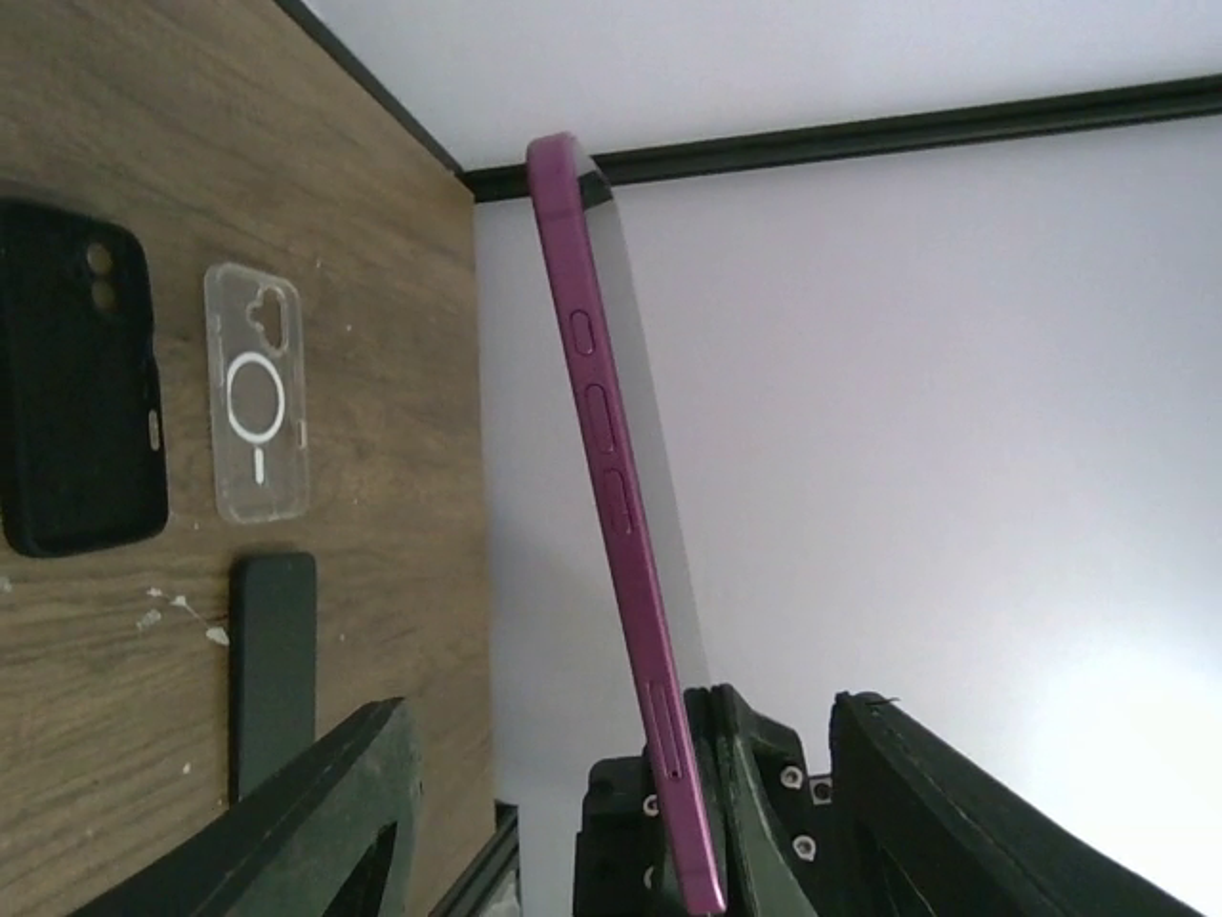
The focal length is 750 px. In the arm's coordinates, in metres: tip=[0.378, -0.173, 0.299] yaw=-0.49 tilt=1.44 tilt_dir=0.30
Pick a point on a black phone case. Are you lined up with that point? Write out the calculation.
Black phone case: at (83, 457)
Spot straight below the gripper: left of the image
Offset right in the image ≈ 0.162 m
Offset up in the image ≈ 0.121 m
Image right, in the arm's axes = (cos(yaw), sin(yaw)) = (cos(-0.49), sin(-0.49)) = (0.882, -0.471)
Image up, in the arm's axes = (-sin(yaw), cos(yaw)) = (0.471, 0.882)
Move = offset right × image right + offset up × image up = 0.162 × (0.882, -0.471) + 0.121 × (0.471, 0.882) = (0.200, 0.030) m
Goal = tip + move = (0.378, -0.173) + (0.200, 0.030) = (0.578, -0.143) m
Length of the move = √(0.200² + 0.030²) = 0.202 m
Lined up (within 0.02 m)? 0.202 ≥ 0.02, so no
